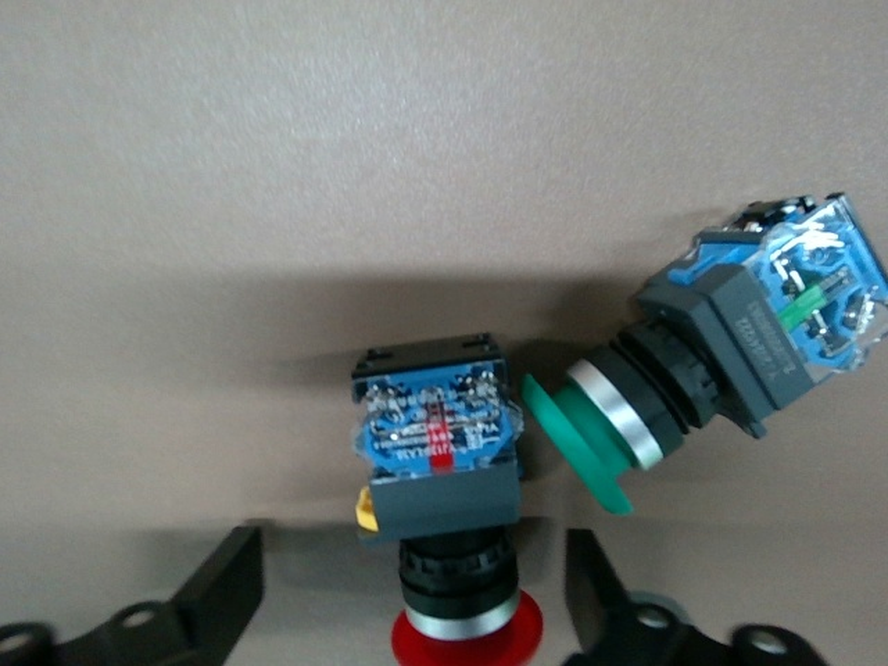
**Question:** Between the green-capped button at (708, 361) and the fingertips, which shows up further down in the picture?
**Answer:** the fingertips

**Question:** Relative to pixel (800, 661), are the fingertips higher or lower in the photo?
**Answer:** higher

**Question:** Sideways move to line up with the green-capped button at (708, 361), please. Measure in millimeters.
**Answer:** 66mm right

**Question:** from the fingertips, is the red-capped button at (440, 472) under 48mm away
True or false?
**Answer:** false

